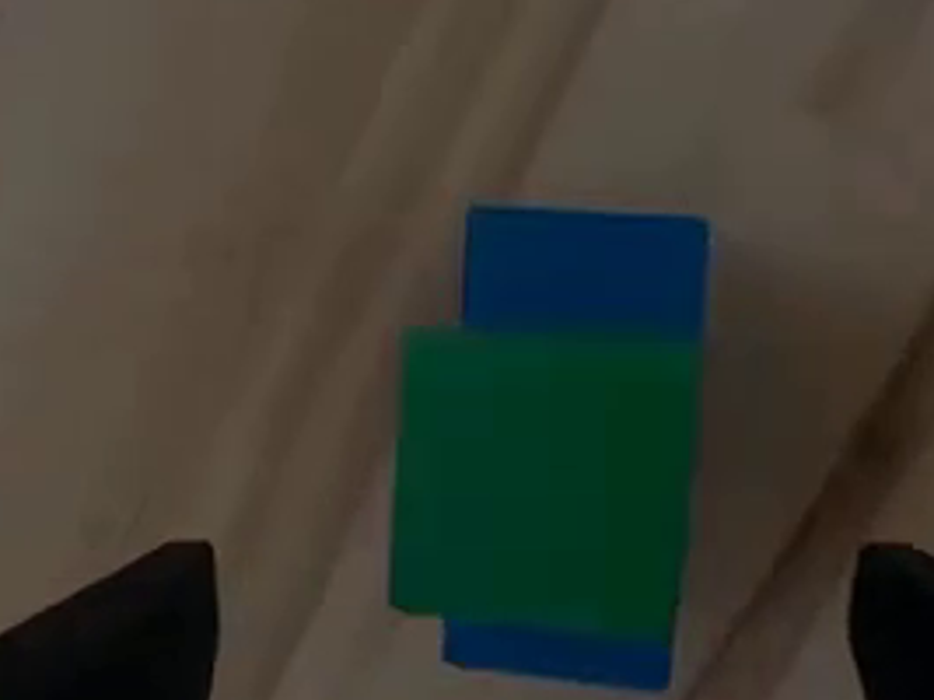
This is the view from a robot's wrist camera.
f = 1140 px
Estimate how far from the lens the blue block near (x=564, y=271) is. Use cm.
14.0 cm.
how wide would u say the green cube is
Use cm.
3.0 cm.
